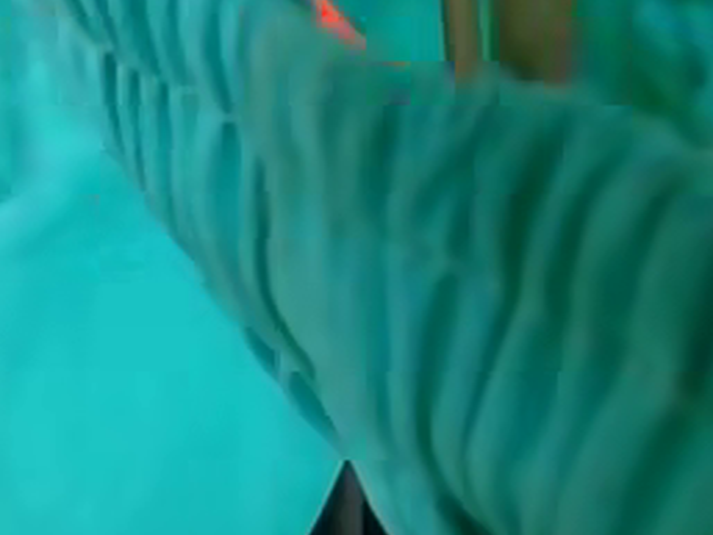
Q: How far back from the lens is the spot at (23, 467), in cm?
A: 24.5 centimeters
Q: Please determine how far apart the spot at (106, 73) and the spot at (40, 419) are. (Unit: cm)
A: 18.2 centimeters
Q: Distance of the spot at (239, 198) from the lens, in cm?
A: 7.5 centimeters
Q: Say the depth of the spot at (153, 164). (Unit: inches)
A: 3.2 inches
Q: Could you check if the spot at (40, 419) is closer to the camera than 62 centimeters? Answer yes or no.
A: Yes
